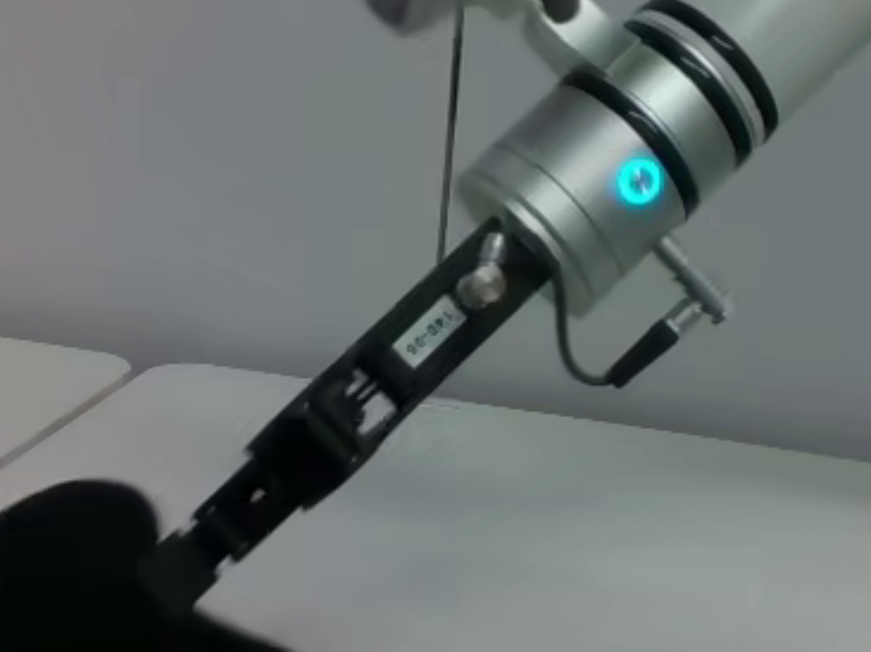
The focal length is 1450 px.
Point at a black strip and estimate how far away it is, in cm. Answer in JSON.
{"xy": [588, 82], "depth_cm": 47.3}
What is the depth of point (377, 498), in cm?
67.4
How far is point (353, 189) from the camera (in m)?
0.82
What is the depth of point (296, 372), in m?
0.86
